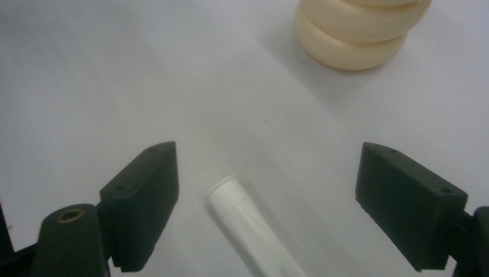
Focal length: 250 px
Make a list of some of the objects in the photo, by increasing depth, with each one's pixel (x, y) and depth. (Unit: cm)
cream ribbed plastic object: [233, 208], 15.9 cm
cream ribbed plastic object: [345, 35], 19.8 cm

